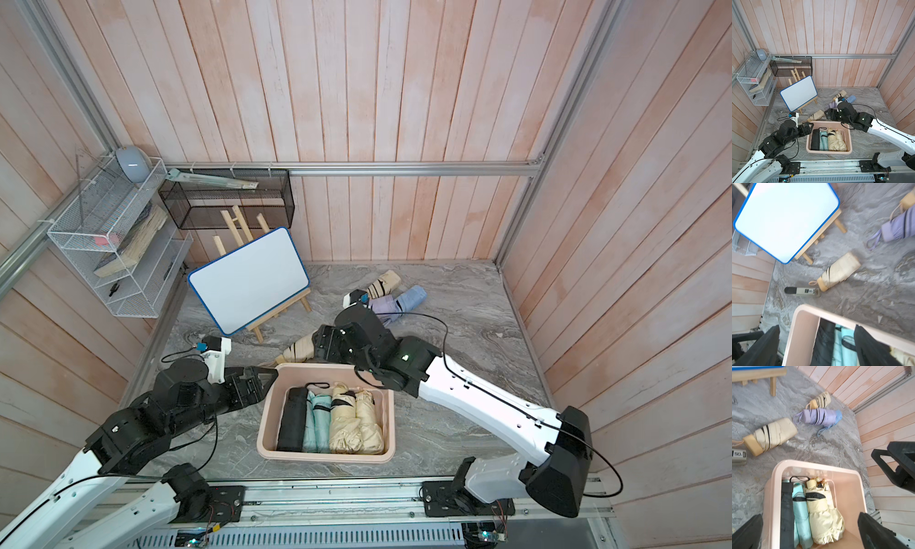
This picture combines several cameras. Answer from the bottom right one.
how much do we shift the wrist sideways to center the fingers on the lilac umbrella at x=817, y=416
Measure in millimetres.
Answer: 29 millimetres to the right
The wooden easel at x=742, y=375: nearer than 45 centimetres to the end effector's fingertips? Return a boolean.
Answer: true
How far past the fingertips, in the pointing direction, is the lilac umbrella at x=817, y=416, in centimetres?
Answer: 38.6 centimetres
